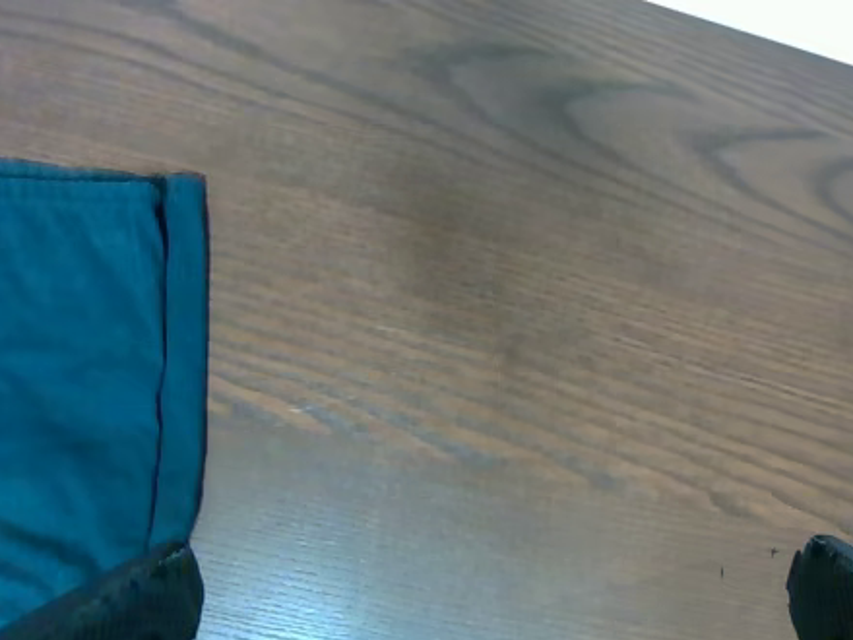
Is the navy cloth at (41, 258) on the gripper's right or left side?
left

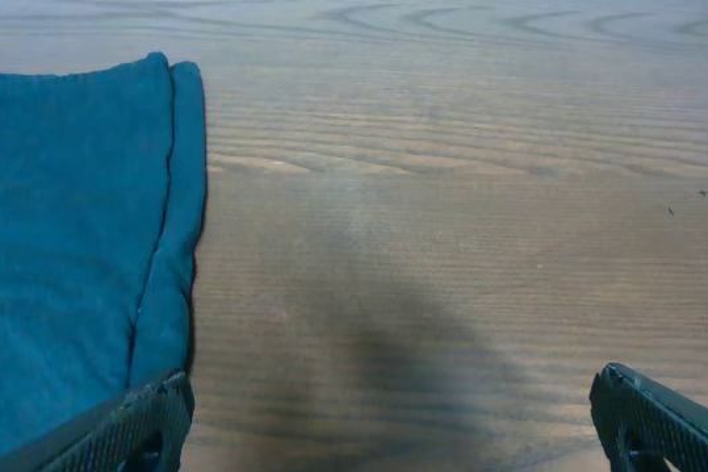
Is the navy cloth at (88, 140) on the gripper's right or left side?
left

